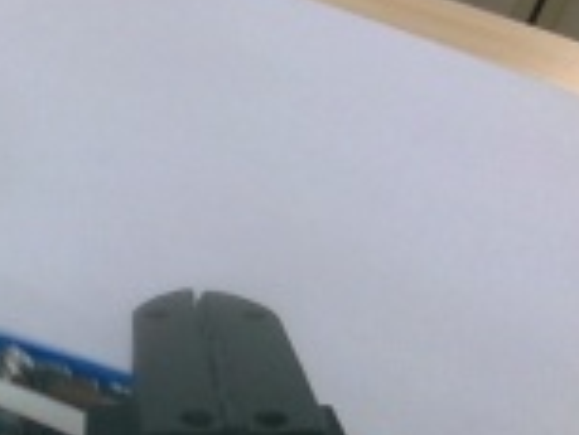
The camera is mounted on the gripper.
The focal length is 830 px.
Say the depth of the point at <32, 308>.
About 6.8 inches.

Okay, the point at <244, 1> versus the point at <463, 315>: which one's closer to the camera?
The point at <463, 315>.

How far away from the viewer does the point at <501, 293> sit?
About 8.5 inches.

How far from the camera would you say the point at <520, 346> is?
About 8.0 inches.

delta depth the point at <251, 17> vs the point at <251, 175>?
About 3.0 inches.

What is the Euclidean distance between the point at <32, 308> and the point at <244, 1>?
About 7.0 inches.

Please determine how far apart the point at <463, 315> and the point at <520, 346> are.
About 0.6 inches.

